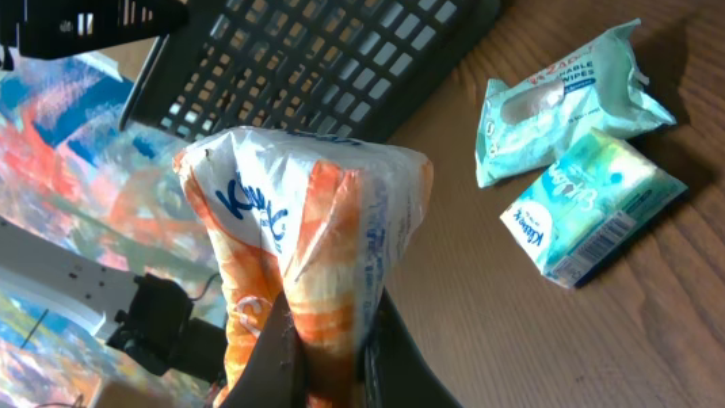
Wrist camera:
### Right or left: which direction should I push the teal tissue pack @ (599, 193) to close its gap with the photo's centre line?
Left.

### If you swept your eyes up from the bottom edge of the picture, which of the teal tissue pack or the packet @ (584, 95) would you come to first?
The teal tissue pack.

